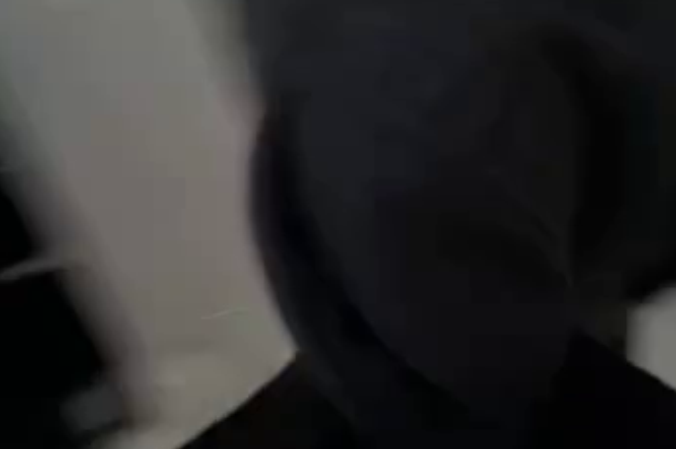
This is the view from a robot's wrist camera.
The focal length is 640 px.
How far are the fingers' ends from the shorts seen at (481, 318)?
1.5 inches.
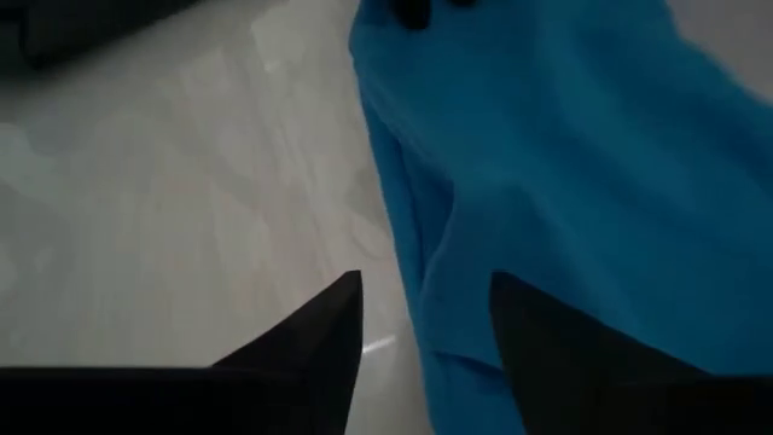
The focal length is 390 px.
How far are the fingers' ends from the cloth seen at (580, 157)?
3.8 inches.
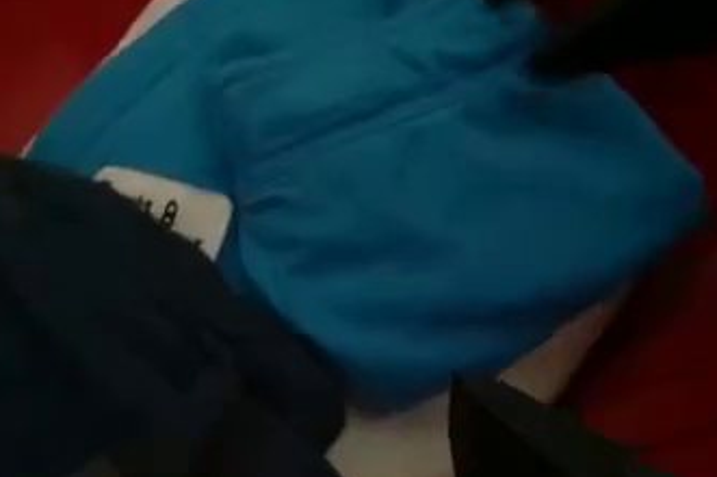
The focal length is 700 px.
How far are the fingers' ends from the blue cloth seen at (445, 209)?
5.1 inches.
